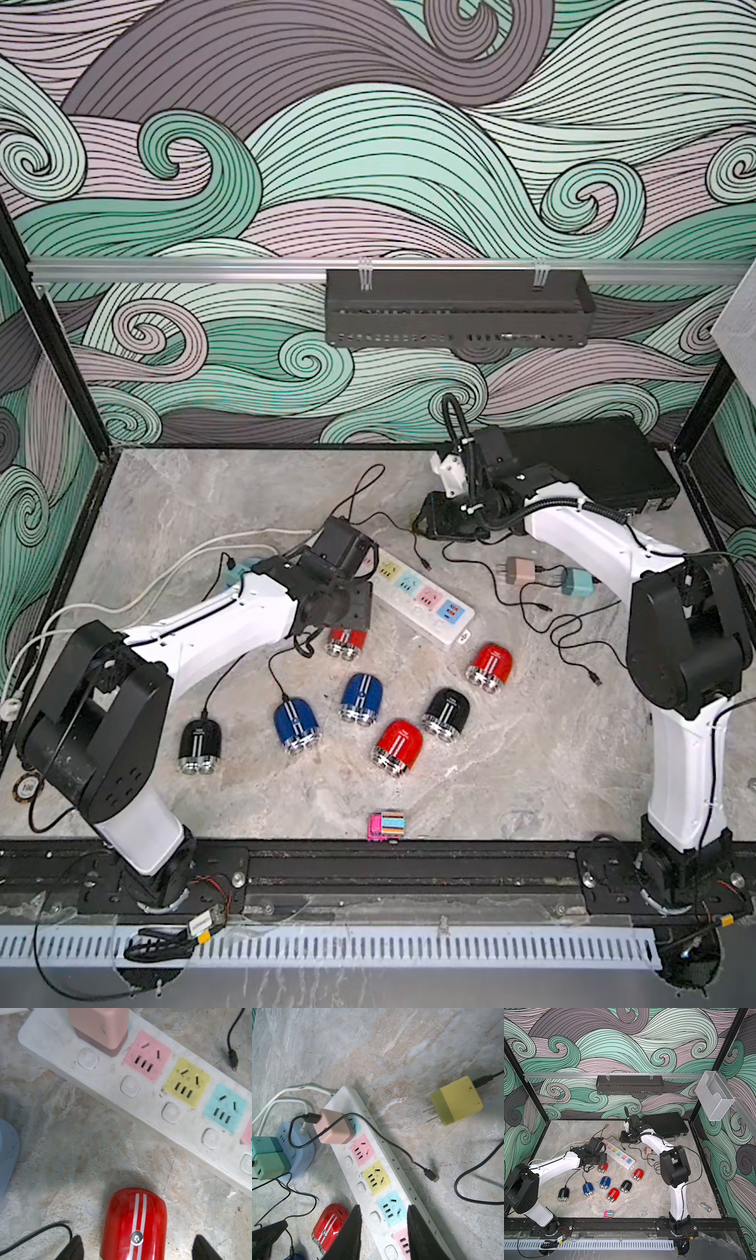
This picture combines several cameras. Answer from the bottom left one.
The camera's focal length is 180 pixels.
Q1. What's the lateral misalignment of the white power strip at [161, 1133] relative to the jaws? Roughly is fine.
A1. Something like 2 cm right.

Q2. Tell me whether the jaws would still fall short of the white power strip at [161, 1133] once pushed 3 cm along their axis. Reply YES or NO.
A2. YES

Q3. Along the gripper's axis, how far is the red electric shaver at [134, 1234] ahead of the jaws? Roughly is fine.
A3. Close to 3 cm.

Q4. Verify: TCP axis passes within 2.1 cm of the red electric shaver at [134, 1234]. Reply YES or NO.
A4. NO

